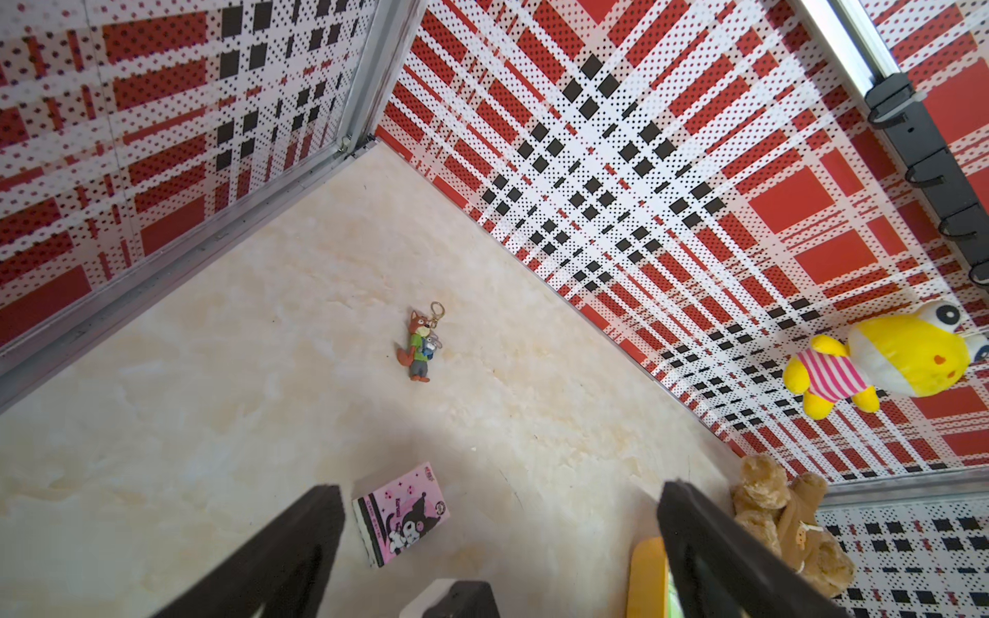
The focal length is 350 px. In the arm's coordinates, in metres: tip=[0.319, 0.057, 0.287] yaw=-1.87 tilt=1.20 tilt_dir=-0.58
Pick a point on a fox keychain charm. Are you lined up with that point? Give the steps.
Fox keychain charm: at (424, 342)
Going straight down, the gripper lands at: (296, 555)
Offset right in the picture ≈ 0.072 m
Offset up in the picture ≈ 0.198 m
Picture right, in the arm's axes = (cos(yaw), sin(yaw)) = (cos(-1.87), sin(-1.87)) = (-0.295, -0.956)
Picture up, in the arm's axes = (-sin(yaw), cos(yaw)) = (0.956, -0.295)
Move = offset right × picture right + offset up × picture up = 0.072 × (-0.295, -0.956) + 0.198 × (0.956, -0.295) = (0.168, -0.127) m
Target = tip + move = (0.319, 0.057) + (0.168, -0.127) = (0.487, -0.070) m
Distance to move = √(0.168² + (-0.127)²) = 0.211 m
Lined up (within 0.02 m)? 0.211 ≥ 0.02, so no
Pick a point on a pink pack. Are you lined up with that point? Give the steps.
Pink pack: at (403, 509)
Going straight down, the gripper lands at: (296, 555)
Offset right in the picture ≈ 0.073 m
Offset up in the picture ≈ 0.033 m
Picture right, in the arm's axes = (cos(yaw), sin(yaw)) = (cos(-1.87), sin(-1.87)) = (-0.295, -0.956)
Picture up, in the arm's axes = (-sin(yaw), cos(yaw)) = (0.956, -0.295)
Move = offset right × picture right + offset up × picture up = 0.073 × (-0.295, -0.956) + 0.033 × (0.956, -0.295) = (0.010, -0.080) m
Target = tip + move = (0.319, 0.057) + (0.010, -0.080) = (0.329, -0.023) m
Distance to move = √(0.010² + (-0.080)²) = 0.081 m
Lined up (within 0.02 m)? 0.081 ≥ 0.02, so no
